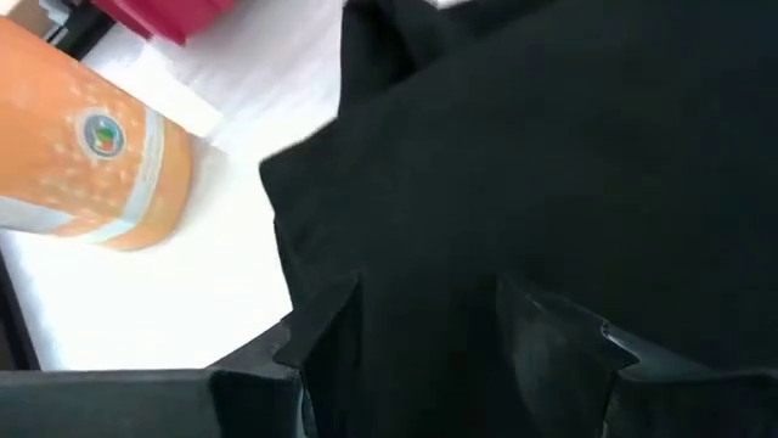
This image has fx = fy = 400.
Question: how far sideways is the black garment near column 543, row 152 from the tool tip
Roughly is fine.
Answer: 0.04 metres right

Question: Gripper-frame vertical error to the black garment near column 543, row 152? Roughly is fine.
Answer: 0.03 metres up

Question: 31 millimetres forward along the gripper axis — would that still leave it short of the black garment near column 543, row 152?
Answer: Yes

